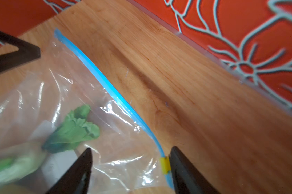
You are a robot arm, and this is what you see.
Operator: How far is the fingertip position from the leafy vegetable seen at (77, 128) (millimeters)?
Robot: 138 mm
